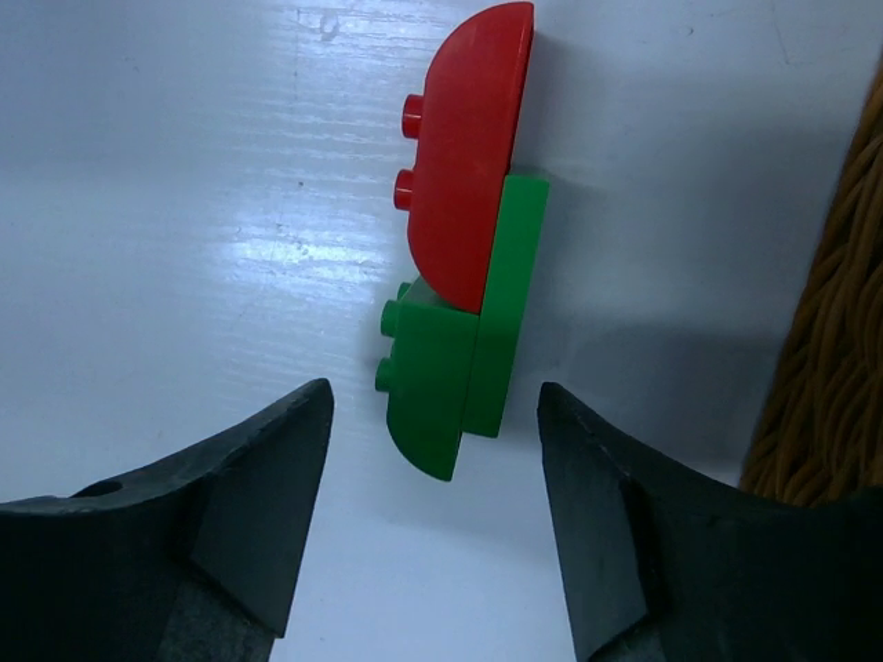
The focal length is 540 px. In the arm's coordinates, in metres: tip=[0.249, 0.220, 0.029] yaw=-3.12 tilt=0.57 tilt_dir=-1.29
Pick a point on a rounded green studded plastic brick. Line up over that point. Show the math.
Rounded green studded plastic brick: at (462, 359)
Going straight down, the gripper lands at: (432, 395)
Offset right in the image ≈ 0.011 m
Offset up in the image ≈ 0.020 m
Image right, in the arm's axes = (cos(yaw), sin(yaw)) = (cos(-3.12), sin(-3.12)) = (-1.000, -0.022)
Image up, in the arm's axes = (-sin(yaw), cos(yaw)) = (0.022, -1.000)
Move = offset right * image right + offset up * image up = 0.011 * (-1.000, -0.022) + 0.020 * (0.022, -1.000) = (-0.011, -0.020) m
New position = tip + move = (0.249, 0.220) + (-0.011, -0.020) = (0.238, 0.200) m
Length of the move = sqrt((-0.011)^2 + (-0.020)^2) = 0.023 m
Lined up before moving (within 0.02 m)? 0.023 >= 0.02, so no
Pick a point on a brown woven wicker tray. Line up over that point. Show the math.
Brown woven wicker tray: at (828, 414)
Going straight down, the gripper lands at: (432, 395)
Offset right in the image ≈ 0.097 m
Offset up in the image ≈ 0.005 m (measured parallel to the ground, though from here the point appears below the landing spot)
Image right, in the arm's axes = (cos(yaw), sin(yaw)) = (cos(-3.12), sin(-3.12)) = (-1.000, -0.022)
Image up, in the arm's axes = (-sin(yaw), cos(yaw)) = (0.022, -1.000)
Move = offset right * image right + offset up * image up = 0.097 * (-1.000, -0.022) + 0.005 * (0.022, -1.000) = (-0.097, -0.007) m
New position = tip + move = (0.249, 0.220) + (-0.097, -0.007) = (0.152, 0.213) m
Length of the move = sqrt((-0.097)^2 + (-0.007)^2) = 0.097 m
Lined up before moving (within 0.02 m)? 0.097 >= 0.02, so no
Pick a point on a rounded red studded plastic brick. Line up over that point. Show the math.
Rounded red studded plastic brick: at (469, 152)
Going straight down, the gripper lands at: (432, 395)
Offset right in the image ≈ 0.012 m
Offset up in the image ≈ 0.065 m
Image right, in the arm's axes = (cos(yaw), sin(yaw)) = (cos(-3.12), sin(-3.12)) = (-1.000, -0.022)
Image up, in the arm's axes = (-sin(yaw), cos(yaw)) = (0.022, -1.000)
Move = offset right * image right + offset up * image up = 0.012 * (-1.000, -0.022) + 0.065 * (0.022, -1.000) = (-0.011, -0.065) m
New position = tip + move = (0.249, 0.220) + (-0.011, -0.065) = (0.238, 0.155) m
Length of the move = sqrt((-0.011)^2 + (-0.065)^2) = 0.066 m
Lined up before moving (within 0.02 m)? 0.066 >= 0.02, so no
